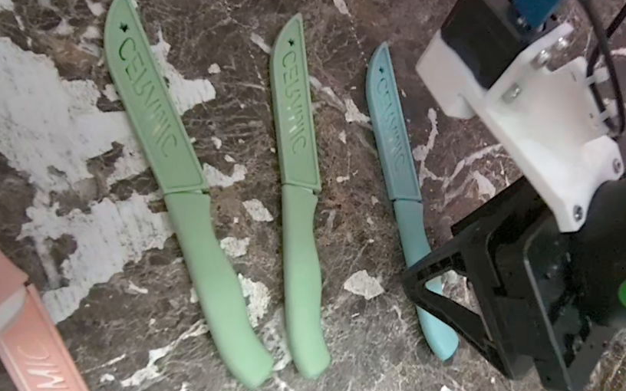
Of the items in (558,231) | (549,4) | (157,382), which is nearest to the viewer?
(549,4)

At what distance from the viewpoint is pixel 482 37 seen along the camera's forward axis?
0.176m

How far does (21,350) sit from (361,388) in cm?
14.8

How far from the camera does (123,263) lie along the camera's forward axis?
0.755 ft

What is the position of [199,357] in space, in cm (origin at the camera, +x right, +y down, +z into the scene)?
(-4.8, 6.8, 23.5)

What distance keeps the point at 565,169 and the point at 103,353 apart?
0.194 meters

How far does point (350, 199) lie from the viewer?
0.278 meters

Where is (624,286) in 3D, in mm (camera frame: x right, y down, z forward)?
(111, 30, 166)

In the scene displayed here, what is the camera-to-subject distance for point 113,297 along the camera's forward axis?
0.227m

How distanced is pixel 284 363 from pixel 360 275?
58 millimetres

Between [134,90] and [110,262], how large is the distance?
6.9 centimetres

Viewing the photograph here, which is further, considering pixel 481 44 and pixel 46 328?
pixel 46 328

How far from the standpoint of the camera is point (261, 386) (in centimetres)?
24.3

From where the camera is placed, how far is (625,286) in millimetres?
166

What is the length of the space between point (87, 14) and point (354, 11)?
132 millimetres

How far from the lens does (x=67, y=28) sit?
0.238 metres

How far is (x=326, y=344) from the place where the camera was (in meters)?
0.252

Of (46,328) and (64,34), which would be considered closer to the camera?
(46,328)

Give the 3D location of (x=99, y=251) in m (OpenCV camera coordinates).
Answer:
(-0.085, 0.022, 0.228)

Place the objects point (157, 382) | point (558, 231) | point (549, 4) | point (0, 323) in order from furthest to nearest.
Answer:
1. point (157, 382)
2. point (0, 323)
3. point (558, 231)
4. point (549, 4)

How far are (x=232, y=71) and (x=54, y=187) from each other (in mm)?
91

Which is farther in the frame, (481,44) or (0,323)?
(0,323)

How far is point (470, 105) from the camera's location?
18.6 centimetres
